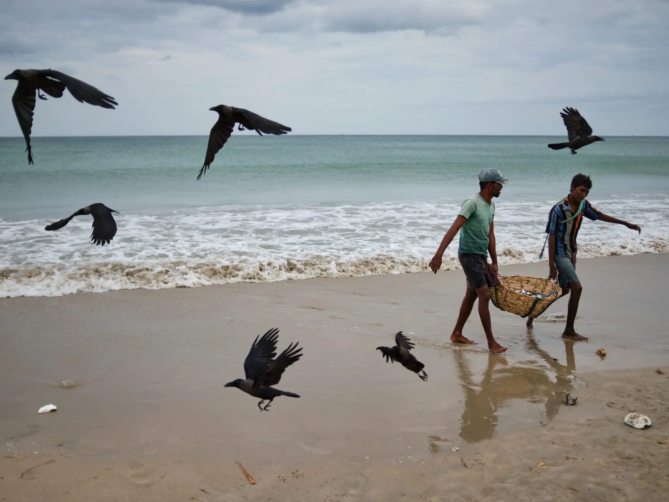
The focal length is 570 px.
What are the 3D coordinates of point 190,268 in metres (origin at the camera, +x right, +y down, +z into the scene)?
(-2.08, 0.25, 8.27)

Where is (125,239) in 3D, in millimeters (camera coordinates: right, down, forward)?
(-3709, -198, 10194)

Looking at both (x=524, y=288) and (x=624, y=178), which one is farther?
(x=624, y=178)

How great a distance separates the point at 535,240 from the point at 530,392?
6.59m

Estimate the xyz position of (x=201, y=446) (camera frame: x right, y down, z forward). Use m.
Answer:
(-0.83, 1.22, 3.60)

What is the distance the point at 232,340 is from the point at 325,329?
929 millimetres

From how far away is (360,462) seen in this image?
3.39 meters

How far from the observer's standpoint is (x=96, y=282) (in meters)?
7.58

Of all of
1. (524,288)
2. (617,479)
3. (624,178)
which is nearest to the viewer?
(617,479)

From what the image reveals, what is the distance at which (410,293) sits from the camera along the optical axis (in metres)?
7.26

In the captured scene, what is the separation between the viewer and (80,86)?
2760 mm

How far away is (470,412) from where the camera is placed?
3987mm

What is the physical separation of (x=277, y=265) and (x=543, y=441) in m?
5.38

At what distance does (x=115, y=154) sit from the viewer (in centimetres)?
4466

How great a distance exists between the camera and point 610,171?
30.7 meters

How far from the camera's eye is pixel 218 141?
3058 millimetres

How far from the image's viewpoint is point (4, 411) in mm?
4082

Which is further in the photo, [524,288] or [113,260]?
[113,260]

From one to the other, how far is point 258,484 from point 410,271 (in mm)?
5577

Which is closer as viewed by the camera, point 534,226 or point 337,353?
point 337,353

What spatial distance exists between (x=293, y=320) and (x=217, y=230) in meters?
5.52

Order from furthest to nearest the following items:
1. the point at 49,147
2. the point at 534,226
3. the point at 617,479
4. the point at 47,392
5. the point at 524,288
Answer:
the point at 49,147 > the point at 534,226 > the point at 524,288 > the point at 47,392 > the point at 617,479

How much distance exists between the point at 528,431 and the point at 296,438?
1.50m
